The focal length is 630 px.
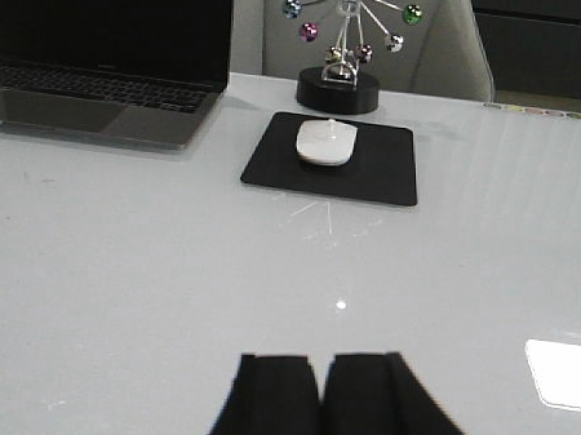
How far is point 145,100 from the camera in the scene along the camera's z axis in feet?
2.398

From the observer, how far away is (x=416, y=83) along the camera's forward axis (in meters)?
1.010

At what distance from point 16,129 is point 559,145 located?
0.600m

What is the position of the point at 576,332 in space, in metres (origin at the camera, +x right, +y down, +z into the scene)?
(0.193, 0.077, 0.424)

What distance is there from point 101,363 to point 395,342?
0.577 ft

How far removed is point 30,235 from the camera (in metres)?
0.473

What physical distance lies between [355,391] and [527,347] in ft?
1.107

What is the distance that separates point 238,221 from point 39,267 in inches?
6.08

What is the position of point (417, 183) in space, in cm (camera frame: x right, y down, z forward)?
(12.4, -3.3, 61.7)

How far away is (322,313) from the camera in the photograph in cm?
41.8

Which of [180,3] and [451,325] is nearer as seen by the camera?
[451,325]

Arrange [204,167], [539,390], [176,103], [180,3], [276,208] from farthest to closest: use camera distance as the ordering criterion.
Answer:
1. [180,3]
2. [176,103]
3. [204,167]
4. [276,208]
5. [539,390]

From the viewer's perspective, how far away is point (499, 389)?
0.367 meters

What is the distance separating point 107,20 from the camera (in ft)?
2.612

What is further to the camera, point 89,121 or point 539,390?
point 89,121

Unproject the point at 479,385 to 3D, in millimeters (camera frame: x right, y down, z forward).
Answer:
(111, 98, 369)

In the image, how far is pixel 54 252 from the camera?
457mm

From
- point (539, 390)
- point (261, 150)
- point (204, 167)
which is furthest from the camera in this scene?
point (261, 150)

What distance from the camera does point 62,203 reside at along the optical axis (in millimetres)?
521

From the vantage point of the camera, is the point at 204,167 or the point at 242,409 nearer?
the point at 242,409

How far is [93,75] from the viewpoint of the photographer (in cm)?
78.9

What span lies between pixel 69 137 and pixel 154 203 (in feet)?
0.522

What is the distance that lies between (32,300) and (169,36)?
1.561ft
